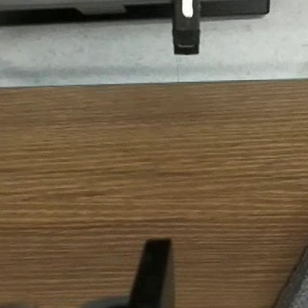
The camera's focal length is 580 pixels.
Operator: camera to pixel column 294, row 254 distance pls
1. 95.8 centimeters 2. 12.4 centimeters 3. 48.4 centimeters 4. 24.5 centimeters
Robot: 3. 48.4 centimeters
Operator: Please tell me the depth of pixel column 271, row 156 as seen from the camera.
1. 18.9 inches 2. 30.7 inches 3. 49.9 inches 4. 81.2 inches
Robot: 1. 18.9 inches
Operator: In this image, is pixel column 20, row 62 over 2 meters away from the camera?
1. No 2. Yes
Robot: 1. No
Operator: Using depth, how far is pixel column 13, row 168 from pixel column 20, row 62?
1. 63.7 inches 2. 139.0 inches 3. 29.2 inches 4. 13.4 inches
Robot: 3. 29.2 inches
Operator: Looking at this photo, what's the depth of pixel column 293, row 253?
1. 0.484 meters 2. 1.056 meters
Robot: 1. 0.484 meters
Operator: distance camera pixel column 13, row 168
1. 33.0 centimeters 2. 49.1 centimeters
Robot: 2. 49.1 centimeters
